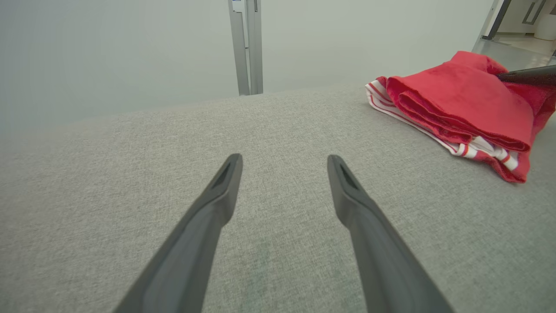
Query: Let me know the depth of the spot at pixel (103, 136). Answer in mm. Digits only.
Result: 249
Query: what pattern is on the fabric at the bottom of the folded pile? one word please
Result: stripes
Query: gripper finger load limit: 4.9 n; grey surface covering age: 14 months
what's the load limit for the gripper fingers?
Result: 4.9 n
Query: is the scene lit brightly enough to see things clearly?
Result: yes, bright and even
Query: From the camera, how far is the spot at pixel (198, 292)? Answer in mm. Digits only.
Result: 62
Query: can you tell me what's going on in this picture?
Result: two dark gripper fingers reach out over a wide grey surface with nothing between them. off to the right there's a folded pile of red fabric with some striped fabric under it, and a dark object is poking in over it from the edge. behind the surface is a pale panel with a metal upright.
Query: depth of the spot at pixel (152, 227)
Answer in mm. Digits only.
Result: 153
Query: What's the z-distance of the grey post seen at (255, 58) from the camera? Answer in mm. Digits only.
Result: 618
